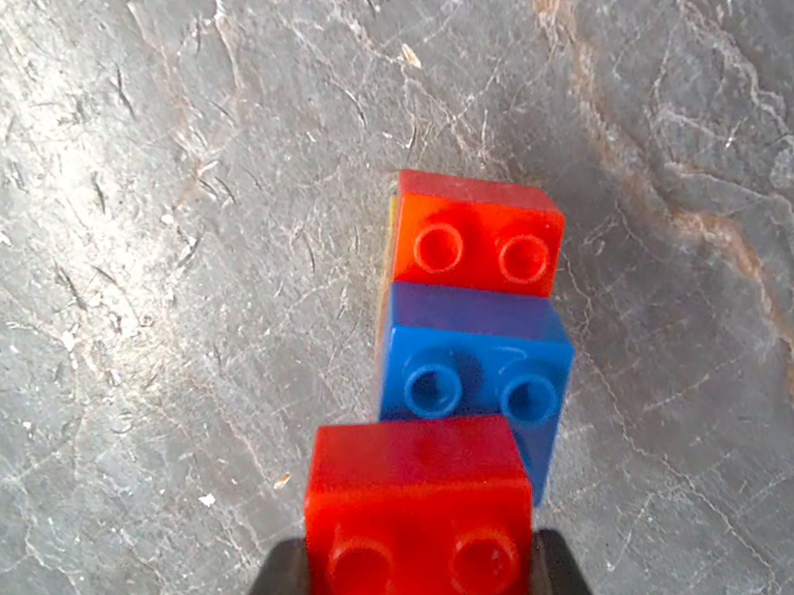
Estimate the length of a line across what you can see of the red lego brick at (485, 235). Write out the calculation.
True span ≈ 3.2 cm
Edges: (392, 223), (559, 246)
Span in the image = √((559 − 392)² + (246 − 223)²) = 169 px
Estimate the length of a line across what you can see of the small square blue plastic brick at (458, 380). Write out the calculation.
True span ≈ 3.1 cm
Edges: (380, 363), (562, 404)
Span in the image = √((562 − 380)² + (404 − 363)²) = 187 px
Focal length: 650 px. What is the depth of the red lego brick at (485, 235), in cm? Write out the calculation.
Depth = focal length × true span ÷ span in the image = 650 × 3.2 ÷ 169 = 12.3 cm
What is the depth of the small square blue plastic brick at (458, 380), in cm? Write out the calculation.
Depth = focal length × true span ÷ span in the image = 650 × 3.1 ÷ 187 = 10.8 cm
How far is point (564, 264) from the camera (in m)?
0.19
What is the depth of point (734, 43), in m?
0.17
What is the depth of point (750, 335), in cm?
19.6
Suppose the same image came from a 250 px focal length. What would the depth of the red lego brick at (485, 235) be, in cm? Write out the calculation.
Depth = focal length × true span ÷ span in the image = 250 × 3.2 ÷ 169 = 4.7 cm
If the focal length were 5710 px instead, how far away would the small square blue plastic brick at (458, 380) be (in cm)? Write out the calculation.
Depth = focal length × true span ÷ span in the image = 5710 × 3.1 ÷ 187 = 94.7 cm
